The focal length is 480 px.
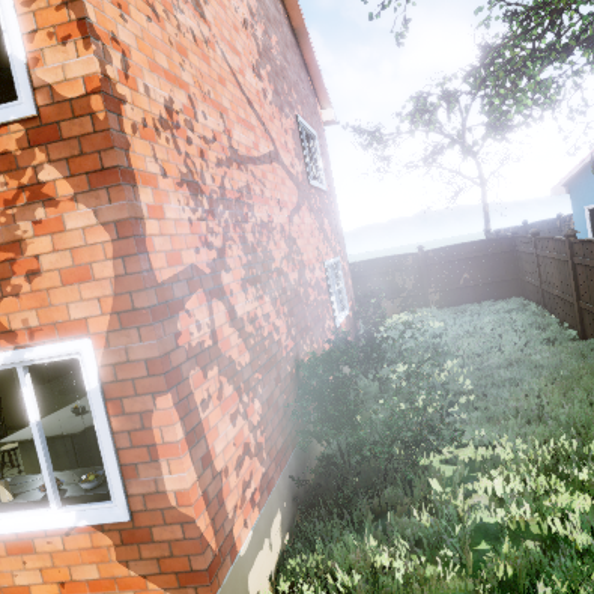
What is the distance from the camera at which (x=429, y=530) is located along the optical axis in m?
4.82

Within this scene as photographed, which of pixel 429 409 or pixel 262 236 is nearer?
pixel 262 236

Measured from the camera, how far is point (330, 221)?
11383 millimetres

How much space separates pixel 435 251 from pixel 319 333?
33.0 feet

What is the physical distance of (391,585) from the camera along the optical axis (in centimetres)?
453

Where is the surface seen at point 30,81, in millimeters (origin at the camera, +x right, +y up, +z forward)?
(-1820, 1499, 3518)

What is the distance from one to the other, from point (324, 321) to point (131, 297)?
18.7 ft

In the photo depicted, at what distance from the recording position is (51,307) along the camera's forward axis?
375 centimetres

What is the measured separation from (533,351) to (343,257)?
5.13 metres

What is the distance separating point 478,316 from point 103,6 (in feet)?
45.9

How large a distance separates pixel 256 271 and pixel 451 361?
22.3ft

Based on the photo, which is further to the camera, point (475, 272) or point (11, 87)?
point (475, 272)

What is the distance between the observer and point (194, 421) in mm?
3925

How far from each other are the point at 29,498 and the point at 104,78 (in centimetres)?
335

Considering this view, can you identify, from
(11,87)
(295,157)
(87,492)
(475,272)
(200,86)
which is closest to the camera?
(87,492)

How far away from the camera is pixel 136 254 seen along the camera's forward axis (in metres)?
3.53

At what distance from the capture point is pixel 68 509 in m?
3.97

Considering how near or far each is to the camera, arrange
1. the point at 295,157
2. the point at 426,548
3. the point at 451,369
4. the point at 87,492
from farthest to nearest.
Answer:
the point at 451,369
the point at 295,157
the point at 426,548
the point at 87,492

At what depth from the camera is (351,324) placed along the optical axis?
11960 millimetres

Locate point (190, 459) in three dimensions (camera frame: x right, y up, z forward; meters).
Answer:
(-0.78, -1.21, 3.78)

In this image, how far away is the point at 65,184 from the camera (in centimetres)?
358

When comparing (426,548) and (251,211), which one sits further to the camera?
(251,211)

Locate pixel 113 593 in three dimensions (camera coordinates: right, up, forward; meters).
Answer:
(-1.38, -2.27, 3.98)
